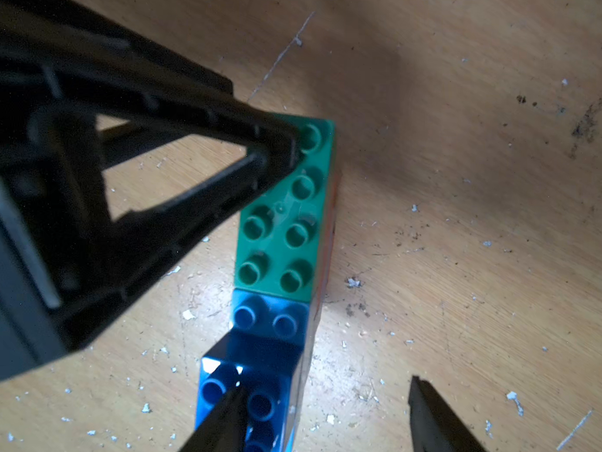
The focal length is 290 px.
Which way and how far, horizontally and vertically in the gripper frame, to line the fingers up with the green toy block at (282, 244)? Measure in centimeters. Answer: It's 1.4 centimeters left and 3.5 centimeters up in the gripper's frame.
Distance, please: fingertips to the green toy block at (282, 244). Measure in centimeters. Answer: 5.1 centimeters, roughly.
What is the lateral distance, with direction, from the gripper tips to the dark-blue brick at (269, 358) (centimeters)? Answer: Estimate: 1.8 centimeters left.
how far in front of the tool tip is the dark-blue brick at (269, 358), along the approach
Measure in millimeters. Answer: 9 millimeters from the fingertips.
